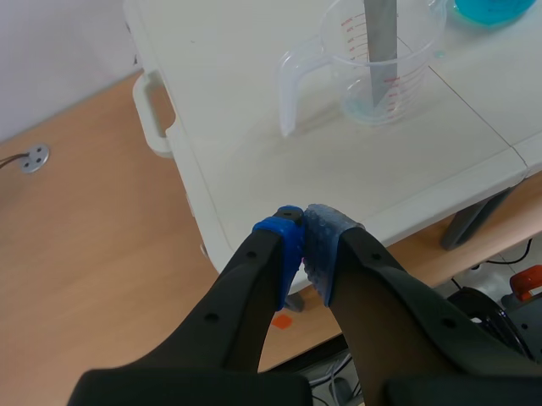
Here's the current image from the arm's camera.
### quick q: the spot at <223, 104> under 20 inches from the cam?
yep

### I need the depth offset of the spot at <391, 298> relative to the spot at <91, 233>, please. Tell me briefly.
-21.3 inches, approximately.

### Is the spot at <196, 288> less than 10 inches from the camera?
nope

